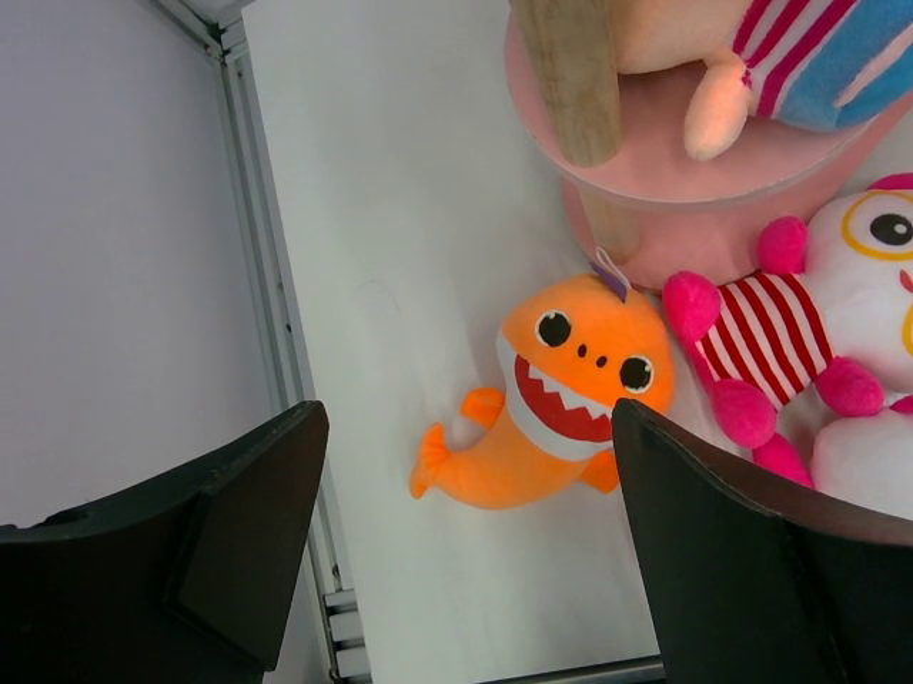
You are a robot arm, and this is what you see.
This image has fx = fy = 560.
If someone wrongly assumed the orange fish-like stuffed toy and the wooden support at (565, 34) were equally far from the camera, would they underestimate or overestimate how big the orange fish-like stuffed toy is compared with the wooden support?
Answer:
underestimate
If the image gets a direction arrow showing which way the gripper must move to reach the orange fish-like stuffed toy, does it point right or left?
Answer:
right
Coming at the orange fish-like stuffed toy from the side opposite the gripper: is that from the right or left in the image?
Answer:
right
